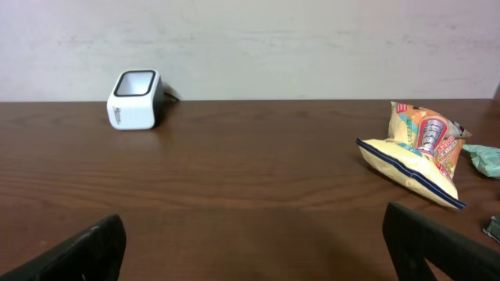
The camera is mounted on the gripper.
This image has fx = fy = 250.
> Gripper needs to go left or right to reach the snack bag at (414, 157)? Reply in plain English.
Relative to the end effector, the snack bag at (414, 157) falls on the right.
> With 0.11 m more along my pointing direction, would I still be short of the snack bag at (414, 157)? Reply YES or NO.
YES
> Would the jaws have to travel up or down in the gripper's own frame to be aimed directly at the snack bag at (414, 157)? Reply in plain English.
For pointing at the snack bag at (414, 157), the required vertical shift in the gripper frame is down.
